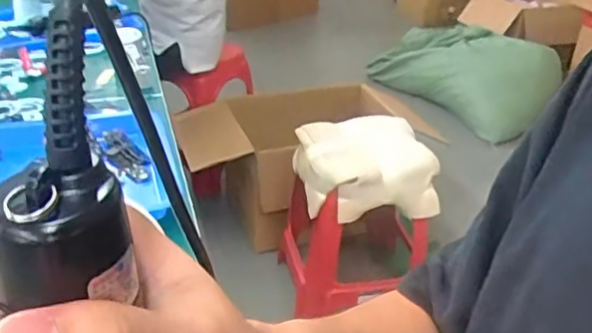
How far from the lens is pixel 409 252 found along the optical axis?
5.408 ft

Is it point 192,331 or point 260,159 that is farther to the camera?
point 260,159

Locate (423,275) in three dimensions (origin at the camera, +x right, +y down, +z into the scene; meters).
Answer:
(0.083, 0.072, 0.394)

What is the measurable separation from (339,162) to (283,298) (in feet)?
1.977

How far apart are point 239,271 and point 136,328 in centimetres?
168.0

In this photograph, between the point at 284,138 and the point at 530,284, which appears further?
the point at 284,138

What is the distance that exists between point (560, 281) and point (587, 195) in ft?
0.133

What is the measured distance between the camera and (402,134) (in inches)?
59.84

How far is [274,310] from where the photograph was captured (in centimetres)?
181.1

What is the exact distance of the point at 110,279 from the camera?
0.513 ft

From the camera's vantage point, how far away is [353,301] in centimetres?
151.6

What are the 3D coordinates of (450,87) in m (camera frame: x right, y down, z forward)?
(0.716, -0.366, 2.786)

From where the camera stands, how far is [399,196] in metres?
1.414

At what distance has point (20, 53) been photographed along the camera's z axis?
1101 mm

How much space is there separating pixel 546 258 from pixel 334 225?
1.141m

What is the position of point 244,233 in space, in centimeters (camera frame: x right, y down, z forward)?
(-16.4, 21.4, 188.9)

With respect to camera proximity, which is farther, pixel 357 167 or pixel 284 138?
pixel 284 138

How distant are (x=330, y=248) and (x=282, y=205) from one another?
0.342 meters

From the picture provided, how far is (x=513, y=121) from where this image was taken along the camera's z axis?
261.7cm

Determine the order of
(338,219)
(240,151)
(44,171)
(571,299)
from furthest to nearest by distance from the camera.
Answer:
(240,151)
(338,219)
(571,299)
(44,171)

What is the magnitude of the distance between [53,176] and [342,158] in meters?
1.303

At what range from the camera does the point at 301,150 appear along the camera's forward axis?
1516 millimetres

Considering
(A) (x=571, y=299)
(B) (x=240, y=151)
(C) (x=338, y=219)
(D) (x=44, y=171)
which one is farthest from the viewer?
(B) (x=240, y=151)
